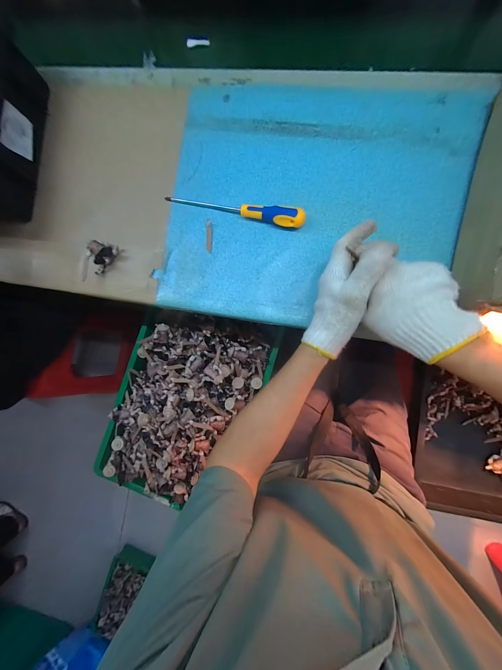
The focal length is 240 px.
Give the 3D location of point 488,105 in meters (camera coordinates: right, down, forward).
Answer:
(0.371, -0.358, 0.369)

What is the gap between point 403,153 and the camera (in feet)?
1.273

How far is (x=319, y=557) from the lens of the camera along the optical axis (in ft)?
0.731

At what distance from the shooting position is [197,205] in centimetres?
42.2

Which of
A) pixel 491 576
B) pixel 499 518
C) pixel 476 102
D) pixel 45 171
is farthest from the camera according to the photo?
pixel 491 576

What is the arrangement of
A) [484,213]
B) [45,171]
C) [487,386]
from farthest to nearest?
[45,171] → [484,213] → [487,386]

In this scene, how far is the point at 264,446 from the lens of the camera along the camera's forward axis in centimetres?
32.6

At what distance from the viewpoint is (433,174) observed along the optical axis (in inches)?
15.03

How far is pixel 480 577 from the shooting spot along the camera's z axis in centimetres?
94.2

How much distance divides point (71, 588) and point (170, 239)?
1667mm

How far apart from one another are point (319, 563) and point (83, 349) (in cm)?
138.6

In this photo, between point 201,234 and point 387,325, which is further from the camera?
point 201,234

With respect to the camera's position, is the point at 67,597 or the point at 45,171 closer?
the point at 45,171

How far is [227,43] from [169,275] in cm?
85.3

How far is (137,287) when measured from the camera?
46.4 centimetres

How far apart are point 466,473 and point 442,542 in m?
0.711

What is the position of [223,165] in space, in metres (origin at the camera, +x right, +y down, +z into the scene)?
(-0.051, -0.305, 0.427)

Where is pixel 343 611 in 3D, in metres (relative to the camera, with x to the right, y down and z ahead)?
(0.070, 0.210, 0.179)

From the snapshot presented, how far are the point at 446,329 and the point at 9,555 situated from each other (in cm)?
184.1

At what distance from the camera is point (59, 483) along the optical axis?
4.021 feet

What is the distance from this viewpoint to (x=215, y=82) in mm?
434

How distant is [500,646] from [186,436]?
494 millimetres

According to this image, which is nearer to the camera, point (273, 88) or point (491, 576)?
point (273, 88)
